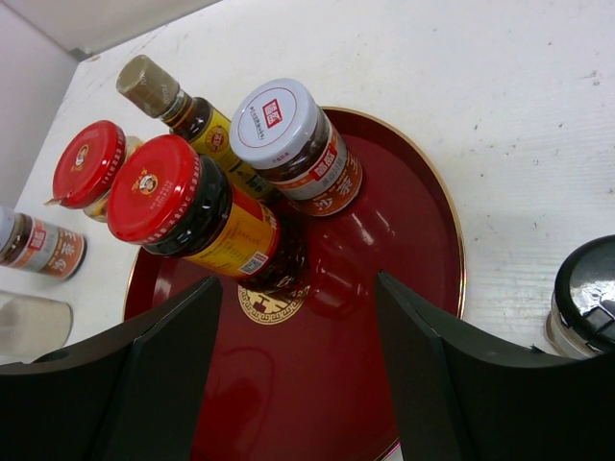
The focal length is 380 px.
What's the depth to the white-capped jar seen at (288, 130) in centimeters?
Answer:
22.7 cm
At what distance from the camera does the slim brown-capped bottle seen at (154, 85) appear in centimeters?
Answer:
22.7 cm
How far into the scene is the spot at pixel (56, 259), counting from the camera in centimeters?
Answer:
43.1 cm
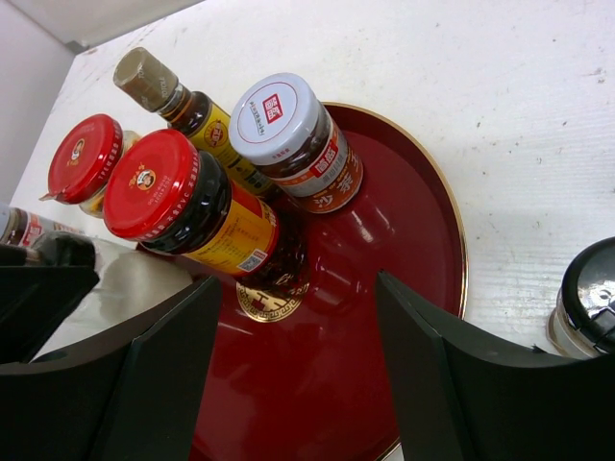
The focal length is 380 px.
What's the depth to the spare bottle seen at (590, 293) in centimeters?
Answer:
12.1 cm
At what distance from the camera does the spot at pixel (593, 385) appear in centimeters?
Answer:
3.9 cm
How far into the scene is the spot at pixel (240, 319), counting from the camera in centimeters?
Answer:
31.0 cm
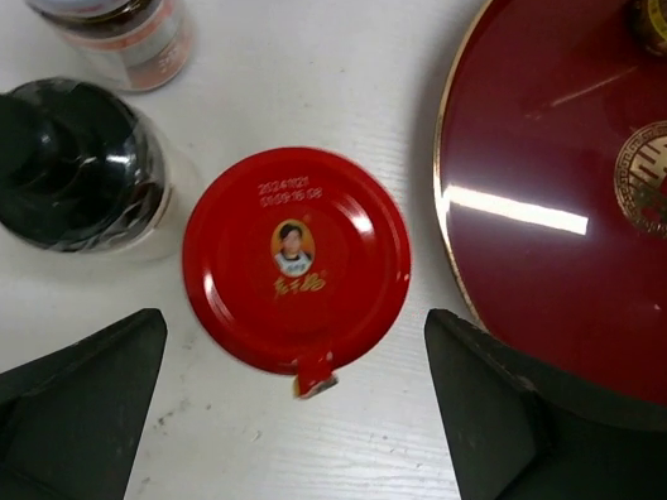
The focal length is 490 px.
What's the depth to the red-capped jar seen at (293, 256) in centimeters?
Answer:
14.1 cm
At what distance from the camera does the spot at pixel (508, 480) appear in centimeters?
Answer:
9.0 cm
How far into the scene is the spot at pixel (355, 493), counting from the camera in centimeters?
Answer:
27.3 cm
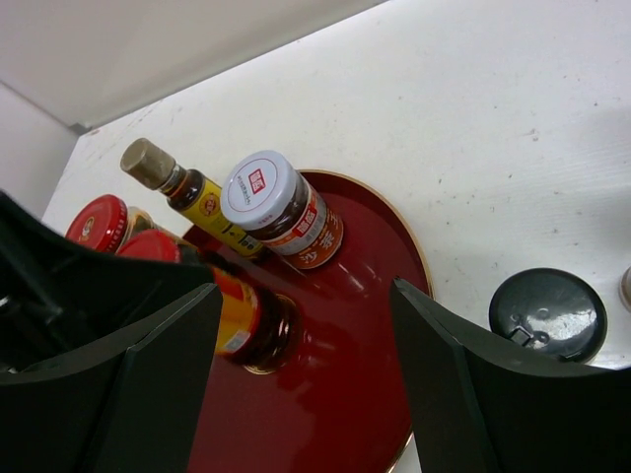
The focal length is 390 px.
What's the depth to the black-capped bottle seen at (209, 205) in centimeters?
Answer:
30.7 cm
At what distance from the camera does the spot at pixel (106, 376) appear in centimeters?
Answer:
7.0 cm
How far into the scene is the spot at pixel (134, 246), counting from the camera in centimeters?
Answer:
24.4 cm
